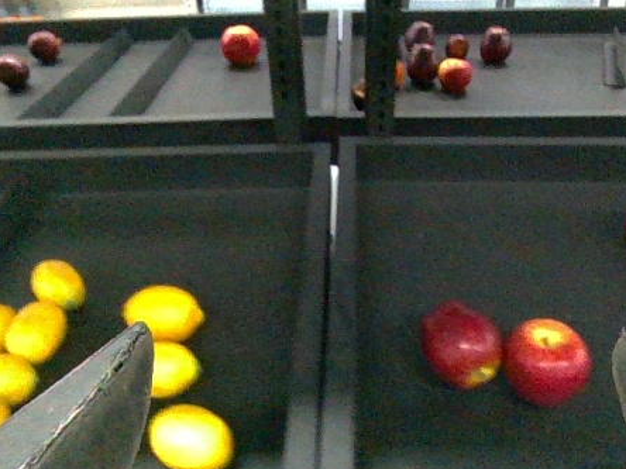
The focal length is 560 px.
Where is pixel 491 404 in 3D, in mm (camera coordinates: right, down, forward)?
(181, 173, 565)

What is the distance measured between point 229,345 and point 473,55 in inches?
42.57

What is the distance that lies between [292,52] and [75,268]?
0.433 metres

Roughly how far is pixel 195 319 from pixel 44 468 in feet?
1.918

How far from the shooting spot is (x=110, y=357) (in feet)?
0.289

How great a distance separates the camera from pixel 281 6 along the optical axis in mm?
782

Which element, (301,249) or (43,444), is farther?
(301,249)

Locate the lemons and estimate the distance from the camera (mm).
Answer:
[164, 311], 626 mm

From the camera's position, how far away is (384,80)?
85.1 cm

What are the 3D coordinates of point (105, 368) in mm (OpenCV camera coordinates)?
(-31, 20, 85)

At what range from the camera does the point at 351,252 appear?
65.6 centimetres

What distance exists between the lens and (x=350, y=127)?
951mm

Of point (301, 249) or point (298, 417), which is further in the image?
point (301, 249)

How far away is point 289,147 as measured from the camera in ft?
2.891

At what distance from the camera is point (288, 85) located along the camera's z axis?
0.846 metres

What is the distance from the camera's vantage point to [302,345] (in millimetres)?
542

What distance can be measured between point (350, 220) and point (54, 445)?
647 millimetres

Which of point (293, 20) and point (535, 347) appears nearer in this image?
point (535, 347)
